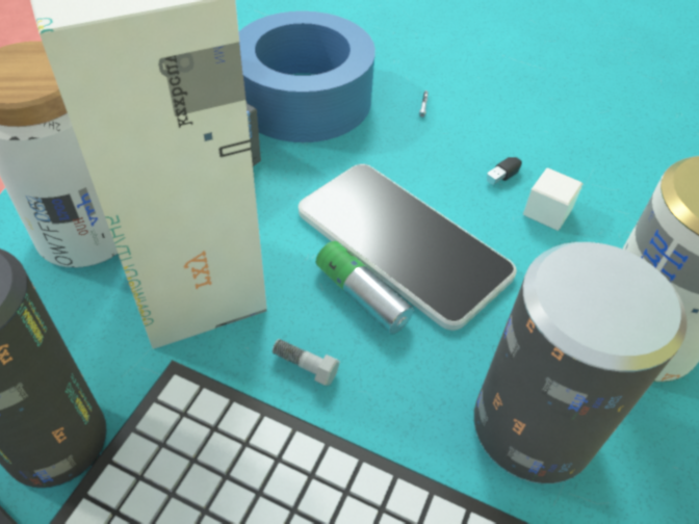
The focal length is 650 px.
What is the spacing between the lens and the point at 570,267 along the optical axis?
0.28 metres

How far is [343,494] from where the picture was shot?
31.9 cm

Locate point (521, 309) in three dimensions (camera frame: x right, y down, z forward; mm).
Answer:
(72, 20, 274)

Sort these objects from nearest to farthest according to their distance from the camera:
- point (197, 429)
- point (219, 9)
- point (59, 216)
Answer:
point (219, 9)
point (197, 429)
point (59, 216)

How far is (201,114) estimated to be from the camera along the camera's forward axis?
279 mm

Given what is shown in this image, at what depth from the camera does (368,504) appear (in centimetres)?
31.6

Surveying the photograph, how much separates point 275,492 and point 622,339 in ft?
0.58

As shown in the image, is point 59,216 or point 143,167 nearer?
point 143,167

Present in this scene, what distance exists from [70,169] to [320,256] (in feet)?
0.51

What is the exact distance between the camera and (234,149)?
301 mm

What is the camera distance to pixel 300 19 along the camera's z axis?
54.1cm

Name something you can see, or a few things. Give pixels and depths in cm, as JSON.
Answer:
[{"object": "can", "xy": [575, 359], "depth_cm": 25.3}, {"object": "plug", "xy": [505, 169], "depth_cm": 48.4}, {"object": "cube", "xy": [552, 199], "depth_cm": 44.4}]

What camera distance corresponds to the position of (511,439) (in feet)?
1.04

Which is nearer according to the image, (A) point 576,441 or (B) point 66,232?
(A) point 576,441

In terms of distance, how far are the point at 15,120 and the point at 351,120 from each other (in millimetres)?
257

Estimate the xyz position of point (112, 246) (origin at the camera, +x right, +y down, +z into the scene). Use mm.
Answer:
(-154, -10, 417)

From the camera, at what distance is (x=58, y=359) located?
28.0cm

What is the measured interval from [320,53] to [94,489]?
39.1cm
